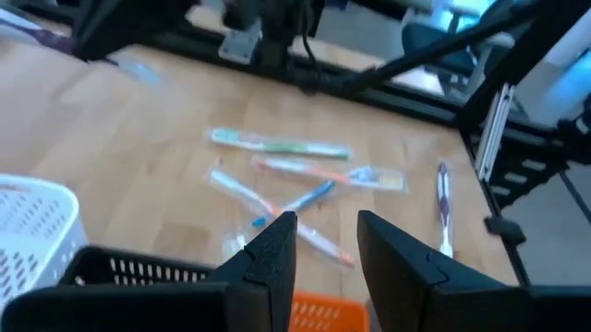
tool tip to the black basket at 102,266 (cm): 20.6
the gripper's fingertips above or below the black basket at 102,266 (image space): above
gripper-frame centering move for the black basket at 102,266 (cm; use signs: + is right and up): (-16.0, -9.2)
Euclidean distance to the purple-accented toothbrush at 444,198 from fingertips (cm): 35.5
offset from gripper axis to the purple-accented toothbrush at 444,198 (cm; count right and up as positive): (19.0, -12.2)
